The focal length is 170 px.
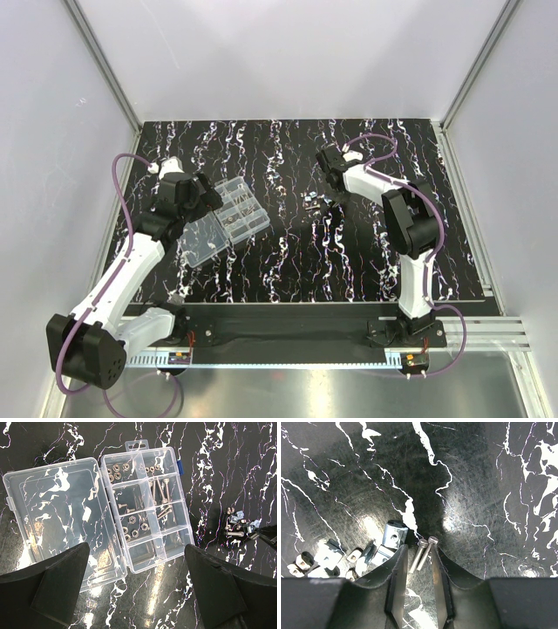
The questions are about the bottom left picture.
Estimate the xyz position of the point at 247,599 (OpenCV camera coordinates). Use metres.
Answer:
(0.043, 0.029, 0.066)

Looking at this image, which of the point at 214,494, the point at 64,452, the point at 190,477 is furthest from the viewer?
the point at 214,494

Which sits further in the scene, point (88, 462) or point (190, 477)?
point (190, 477)

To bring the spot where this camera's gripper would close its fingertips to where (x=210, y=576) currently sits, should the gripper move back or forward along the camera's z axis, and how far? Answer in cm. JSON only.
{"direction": "back", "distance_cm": 4.9}

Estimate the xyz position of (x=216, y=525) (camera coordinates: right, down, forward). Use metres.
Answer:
(0.180, -0.004, 0.392)

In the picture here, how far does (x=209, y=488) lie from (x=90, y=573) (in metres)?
0.310

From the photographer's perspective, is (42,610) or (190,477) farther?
(190,477)

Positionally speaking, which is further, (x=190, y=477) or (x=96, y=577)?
(x=190, y=477)

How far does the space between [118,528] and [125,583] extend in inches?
4.31

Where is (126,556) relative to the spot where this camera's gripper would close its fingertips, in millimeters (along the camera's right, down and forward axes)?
(-19, 29, 131)

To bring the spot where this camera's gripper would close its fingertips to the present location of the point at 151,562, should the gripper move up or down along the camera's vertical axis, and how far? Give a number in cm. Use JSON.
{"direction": "down", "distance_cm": 4.7}

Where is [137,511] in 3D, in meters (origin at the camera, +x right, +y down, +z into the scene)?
(-0.002, -0.027, 0.305)

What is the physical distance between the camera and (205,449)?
14.84 inches

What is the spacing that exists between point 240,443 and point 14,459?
480mm

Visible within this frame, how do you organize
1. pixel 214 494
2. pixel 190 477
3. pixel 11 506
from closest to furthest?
pixel 11 506 < pixel 190 477 < pixel 214 494

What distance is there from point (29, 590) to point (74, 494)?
0.235 meters

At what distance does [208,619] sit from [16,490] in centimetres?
29.3

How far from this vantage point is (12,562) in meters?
0.251

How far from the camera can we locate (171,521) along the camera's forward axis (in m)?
0.347

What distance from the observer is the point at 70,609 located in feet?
0.365

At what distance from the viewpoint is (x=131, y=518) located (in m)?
0.312

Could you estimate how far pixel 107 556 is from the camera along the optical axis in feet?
0.989

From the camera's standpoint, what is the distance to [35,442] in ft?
0.846

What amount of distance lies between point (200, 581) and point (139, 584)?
8.95 inches

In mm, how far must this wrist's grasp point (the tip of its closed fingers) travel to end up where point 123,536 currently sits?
129

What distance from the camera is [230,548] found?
1.347 ft

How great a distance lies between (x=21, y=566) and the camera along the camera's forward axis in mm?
255
